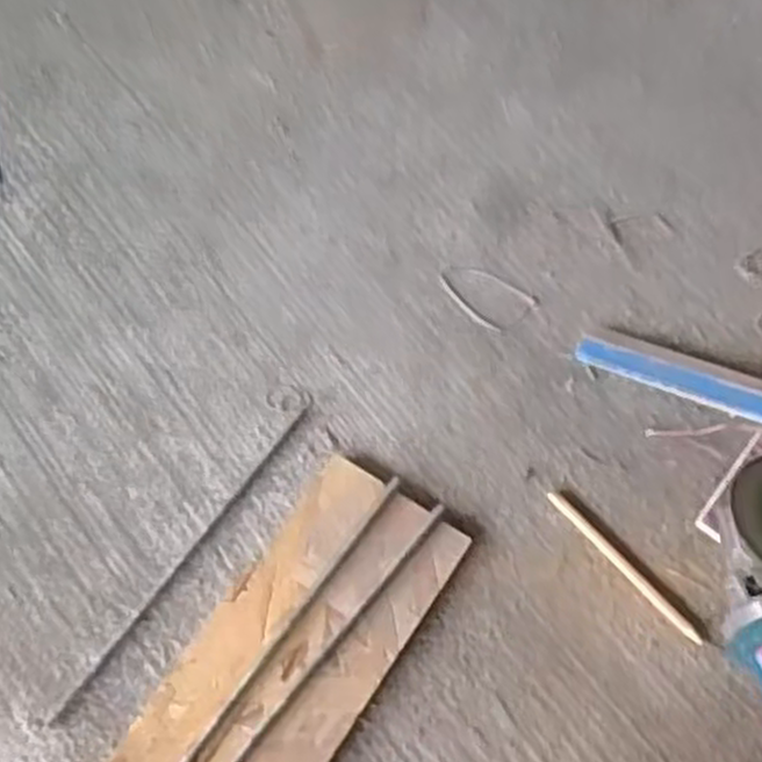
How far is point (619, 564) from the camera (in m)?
0.59
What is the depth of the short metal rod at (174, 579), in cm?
59.8
